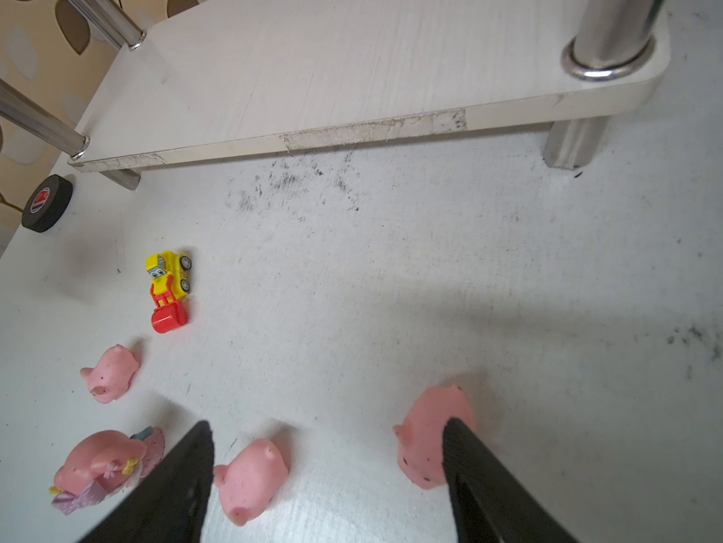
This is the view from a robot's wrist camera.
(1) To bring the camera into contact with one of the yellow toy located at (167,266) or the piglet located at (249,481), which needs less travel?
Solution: the piglet
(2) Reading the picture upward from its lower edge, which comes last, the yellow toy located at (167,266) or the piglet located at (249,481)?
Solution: the yellow toy
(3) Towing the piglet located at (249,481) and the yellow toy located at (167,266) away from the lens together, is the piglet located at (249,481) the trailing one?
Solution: yes
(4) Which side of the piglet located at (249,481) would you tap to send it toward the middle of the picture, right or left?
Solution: left
